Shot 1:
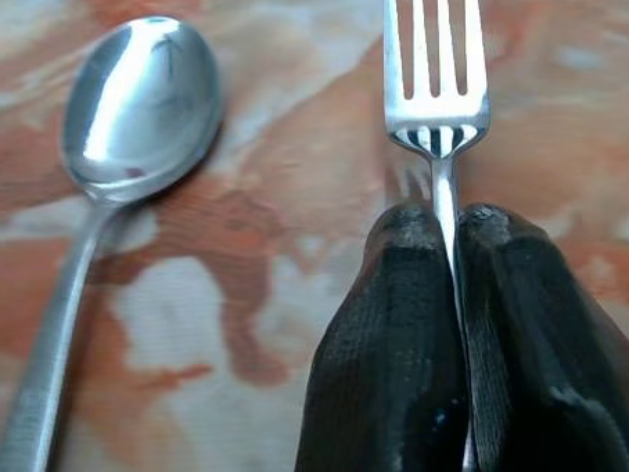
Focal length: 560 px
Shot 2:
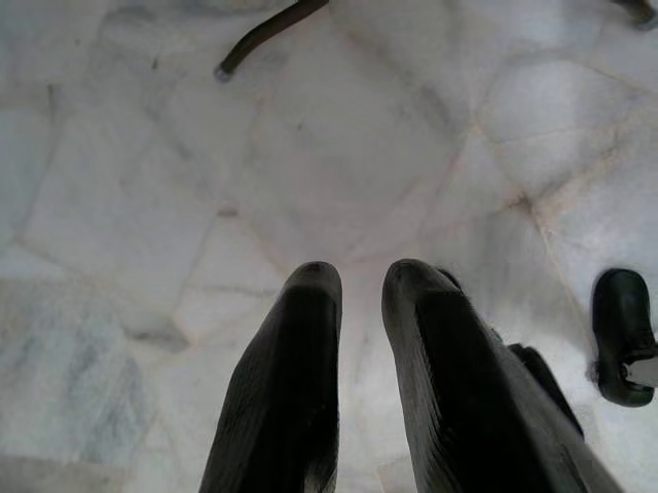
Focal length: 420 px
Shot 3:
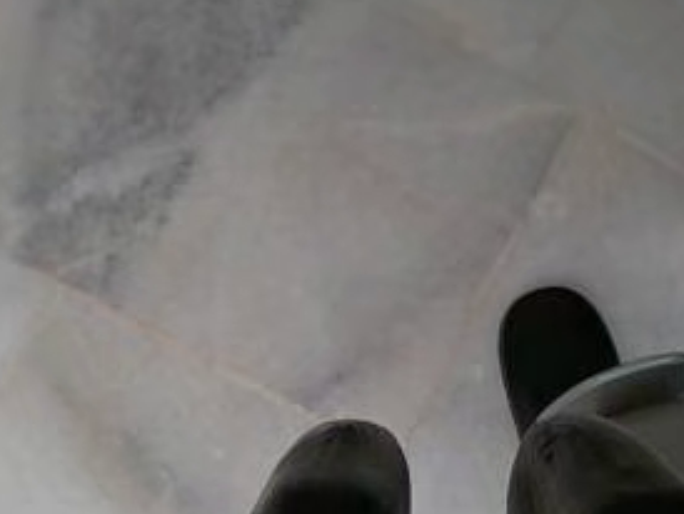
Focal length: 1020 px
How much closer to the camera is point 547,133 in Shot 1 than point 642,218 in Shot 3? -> 50.5 cm
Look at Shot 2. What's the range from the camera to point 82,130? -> Around 83.0 cm
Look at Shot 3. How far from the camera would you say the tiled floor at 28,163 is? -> Around 71.4 cm
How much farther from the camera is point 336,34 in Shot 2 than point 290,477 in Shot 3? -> 59.9 cm
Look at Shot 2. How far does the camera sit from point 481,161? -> Around 64.7 cm
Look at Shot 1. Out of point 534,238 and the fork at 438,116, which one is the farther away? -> The fork at 438,116
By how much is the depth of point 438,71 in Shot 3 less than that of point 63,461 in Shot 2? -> 10.4 cm
